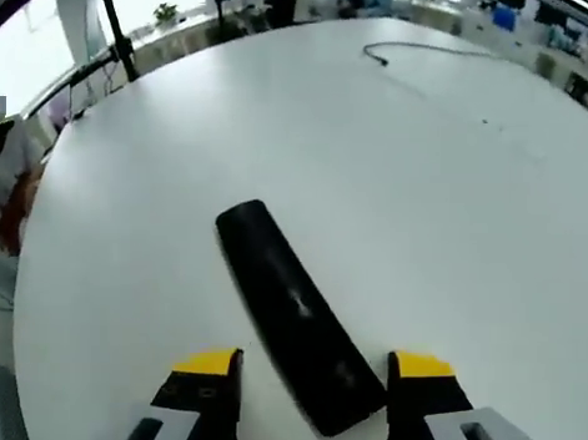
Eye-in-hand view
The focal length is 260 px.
What's farther from the viewpoint: the point at column 350, row 56 or the point at column 305, row 203?
point at column 350, row 56
Along the viewing direction, how far away is the point at column 239, row 13 (cm)?
156.1
Estimate the distance from the camera to the point at column 316, row 211. In cm, please.
18.8
At what distance from the camera does the point at column 327, row 181 appear (cm)?
20.6
What distance is the point at column 291, row 207 from the camera at (cm)?
19.3
Less than 23 centimeters between the lens and the point at column 306, row 94? Reply YES or NO.
NO
Next, the distance between the point at column 306, row 94 and the point at column 291, row 207. In cm, please.
19.4
